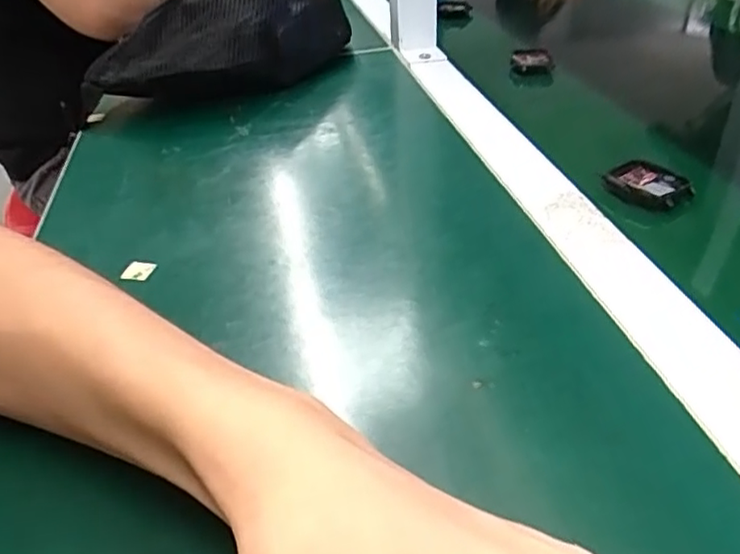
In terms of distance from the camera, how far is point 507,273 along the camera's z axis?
334mm

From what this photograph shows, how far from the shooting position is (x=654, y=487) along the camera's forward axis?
0.718 feet

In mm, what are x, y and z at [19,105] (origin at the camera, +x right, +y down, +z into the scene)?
(-498, -245, 885)

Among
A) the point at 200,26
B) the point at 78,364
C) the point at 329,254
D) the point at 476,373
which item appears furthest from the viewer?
the point at 200,26

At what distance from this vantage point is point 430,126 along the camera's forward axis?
48.2 cm

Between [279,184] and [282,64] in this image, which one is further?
[282,64]

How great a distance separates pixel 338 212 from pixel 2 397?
0.682 ft

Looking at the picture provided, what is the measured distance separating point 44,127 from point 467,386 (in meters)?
0.848

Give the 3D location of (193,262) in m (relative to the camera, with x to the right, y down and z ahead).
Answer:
(-0.101, -0.009, 0.357)

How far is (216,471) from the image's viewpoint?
0.180 m

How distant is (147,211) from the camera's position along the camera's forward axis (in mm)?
407

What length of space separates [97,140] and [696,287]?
2.673 ft

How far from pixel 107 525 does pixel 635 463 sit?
191mm

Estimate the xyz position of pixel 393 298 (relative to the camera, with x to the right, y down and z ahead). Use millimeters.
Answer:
(12, 11, 316)

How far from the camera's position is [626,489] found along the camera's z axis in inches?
8.64

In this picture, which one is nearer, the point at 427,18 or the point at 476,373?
the point at 476,373

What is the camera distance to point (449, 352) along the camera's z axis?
284 mm

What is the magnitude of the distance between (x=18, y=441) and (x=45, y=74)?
69.6 centimetres

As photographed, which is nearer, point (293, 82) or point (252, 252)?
point (252, 252)

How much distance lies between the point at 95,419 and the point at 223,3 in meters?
0.413

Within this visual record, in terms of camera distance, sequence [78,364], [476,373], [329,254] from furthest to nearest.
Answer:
[329,254]
[476,373]
[78,364]

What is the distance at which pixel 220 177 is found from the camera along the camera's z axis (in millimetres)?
437

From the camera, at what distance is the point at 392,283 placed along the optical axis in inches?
12.84
